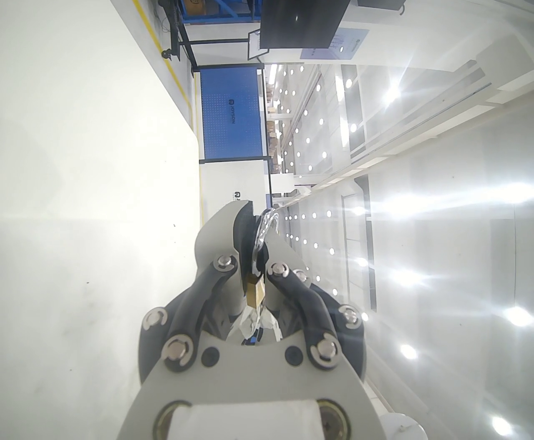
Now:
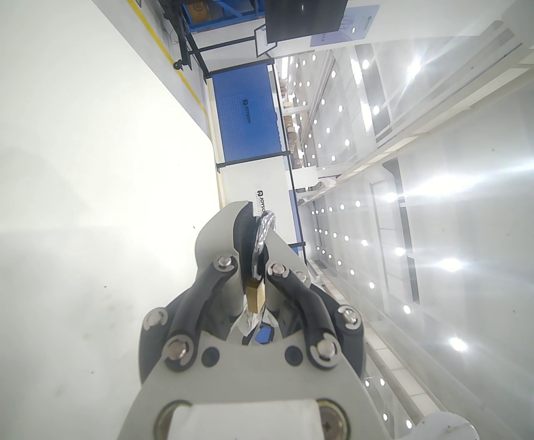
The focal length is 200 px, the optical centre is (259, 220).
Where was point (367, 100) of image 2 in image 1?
[346, 117]
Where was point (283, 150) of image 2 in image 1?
[263, 154]
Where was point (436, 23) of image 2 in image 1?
[417, 55]
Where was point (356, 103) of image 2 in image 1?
[336, 119]
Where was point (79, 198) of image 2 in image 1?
[70, 189]
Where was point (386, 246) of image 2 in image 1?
[350, 256]
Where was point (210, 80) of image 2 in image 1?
[198, 74]
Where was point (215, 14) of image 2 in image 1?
[211, 10]
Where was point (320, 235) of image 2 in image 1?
[291, 240]
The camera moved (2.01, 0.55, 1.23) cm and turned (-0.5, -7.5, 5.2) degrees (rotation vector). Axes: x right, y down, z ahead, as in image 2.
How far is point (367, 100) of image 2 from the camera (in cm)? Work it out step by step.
Match in image 1: (346, 117)
Lens distortion: small
With the camera's turn undone = (346, 117) rotated by (0.5, 7.5, -5.2) degrees = (369, 99)
Parallax in x = 369 - 367 = 2 px, too small to triangulate
Estimated depth ~ 422.0 cm
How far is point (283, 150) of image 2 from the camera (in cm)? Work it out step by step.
Match in image 1: (263, 154)
Lens distortion: small
With the camera's turn undone = (263, 154) rotated by (0.5, 7.5, -5.2) degrees = (283, 150)
Parallax in x = 283 - 283 = 0 px, too small to triangulate
Estimated depth ~ 298.0 cm
